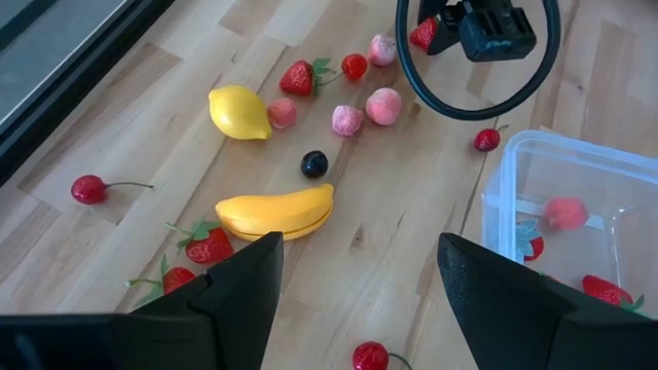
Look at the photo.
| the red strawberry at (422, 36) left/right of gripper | Right |
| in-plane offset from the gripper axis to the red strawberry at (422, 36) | 8.4 centimeters right, then 8.7 centimeters up |
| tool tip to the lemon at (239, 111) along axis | 18.2 centimeters |
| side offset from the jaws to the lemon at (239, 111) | 8.7 centimeters left |
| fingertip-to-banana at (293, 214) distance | 15.1 centimeters |
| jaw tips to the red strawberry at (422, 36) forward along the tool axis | 28.8 centimeters |
